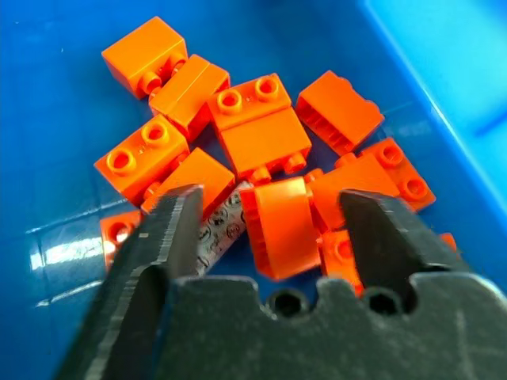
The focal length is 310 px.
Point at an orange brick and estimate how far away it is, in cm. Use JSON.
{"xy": [148, 154], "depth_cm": 11.0}
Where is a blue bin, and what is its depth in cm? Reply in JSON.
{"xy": [428, 59], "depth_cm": 12.7}
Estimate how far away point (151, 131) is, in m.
0.113
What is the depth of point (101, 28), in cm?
15.2
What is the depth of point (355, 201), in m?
0.102
